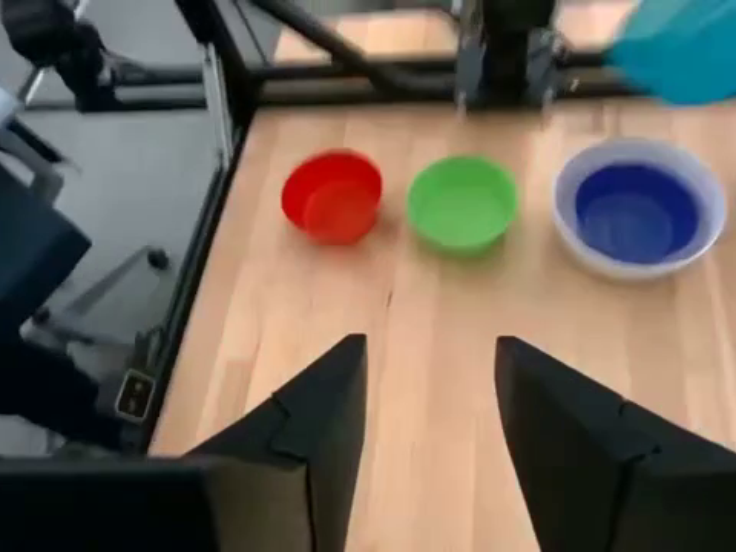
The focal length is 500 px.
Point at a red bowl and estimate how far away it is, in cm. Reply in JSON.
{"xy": [333, 186], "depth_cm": 62.1}
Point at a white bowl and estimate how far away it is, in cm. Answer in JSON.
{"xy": [623, 151], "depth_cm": 52.0}
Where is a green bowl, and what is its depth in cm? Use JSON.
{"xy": [462, 201], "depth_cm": 57.6}
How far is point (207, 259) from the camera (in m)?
0.61
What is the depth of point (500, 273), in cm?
54.2
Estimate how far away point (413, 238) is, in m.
0.58
